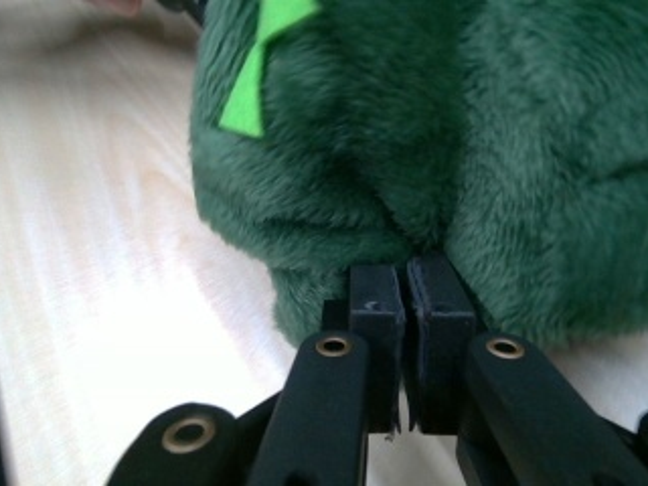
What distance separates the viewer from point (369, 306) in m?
0.076

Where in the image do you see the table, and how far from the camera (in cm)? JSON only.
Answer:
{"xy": [94, 264], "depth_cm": 15.4}

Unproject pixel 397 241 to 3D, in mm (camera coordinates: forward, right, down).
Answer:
(91, 16, 0)

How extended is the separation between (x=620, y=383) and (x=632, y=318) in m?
0.027

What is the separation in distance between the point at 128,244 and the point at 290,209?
93 millimetres

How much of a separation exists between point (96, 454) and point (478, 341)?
0.359 ft

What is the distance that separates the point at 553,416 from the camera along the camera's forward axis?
0.052 metres

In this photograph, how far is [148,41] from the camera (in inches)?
8.45

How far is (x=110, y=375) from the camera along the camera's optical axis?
13.3cm

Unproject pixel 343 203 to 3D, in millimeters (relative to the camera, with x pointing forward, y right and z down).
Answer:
(87, 4, -8)

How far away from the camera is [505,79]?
0.075 meters

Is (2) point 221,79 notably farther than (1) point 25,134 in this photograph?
No

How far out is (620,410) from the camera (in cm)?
9.7

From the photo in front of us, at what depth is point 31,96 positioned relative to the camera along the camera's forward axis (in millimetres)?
215

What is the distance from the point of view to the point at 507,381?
0.060m

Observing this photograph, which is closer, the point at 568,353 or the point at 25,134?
the point at 568,353

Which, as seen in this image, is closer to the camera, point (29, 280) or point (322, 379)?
point (322, 379)

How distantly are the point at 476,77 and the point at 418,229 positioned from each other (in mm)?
31

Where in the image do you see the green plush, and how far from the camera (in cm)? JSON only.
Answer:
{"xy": [547, 152], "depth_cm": 7.3}
